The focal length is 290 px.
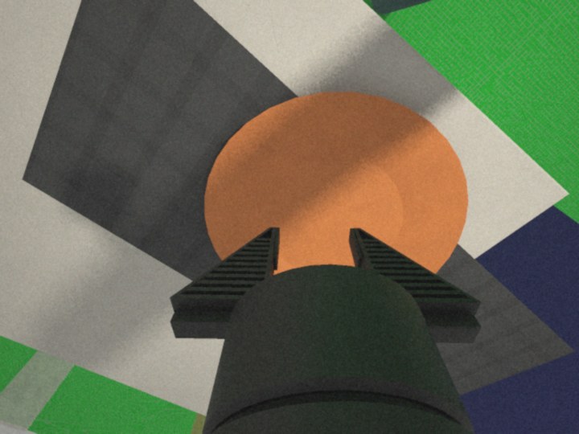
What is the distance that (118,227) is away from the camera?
1.097 ft

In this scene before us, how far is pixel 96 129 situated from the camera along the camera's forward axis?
27.4 centimetres

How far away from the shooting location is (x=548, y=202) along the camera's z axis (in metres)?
0.278

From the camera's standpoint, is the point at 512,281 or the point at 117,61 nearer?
the point at 117,61

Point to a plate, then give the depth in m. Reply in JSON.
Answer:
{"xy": [338, 182], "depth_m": 0.278}

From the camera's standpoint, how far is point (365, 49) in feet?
0.734

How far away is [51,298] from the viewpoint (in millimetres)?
416

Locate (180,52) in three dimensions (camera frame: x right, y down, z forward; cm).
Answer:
(-8.7, -13.2, 23.4)

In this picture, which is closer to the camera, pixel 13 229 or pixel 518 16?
pixel 13 229

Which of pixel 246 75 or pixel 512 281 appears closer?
pixel 246 75

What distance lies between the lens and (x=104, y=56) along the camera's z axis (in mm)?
240

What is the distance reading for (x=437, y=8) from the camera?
3.109 ft

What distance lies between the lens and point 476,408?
0.557m

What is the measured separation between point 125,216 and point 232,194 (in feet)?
0.447

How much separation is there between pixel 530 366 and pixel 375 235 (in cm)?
32.9

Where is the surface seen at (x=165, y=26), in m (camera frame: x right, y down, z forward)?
(-0.096, -0.147, 0.225)

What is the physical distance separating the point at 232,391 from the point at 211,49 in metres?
0.244

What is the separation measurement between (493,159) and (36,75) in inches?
16.11
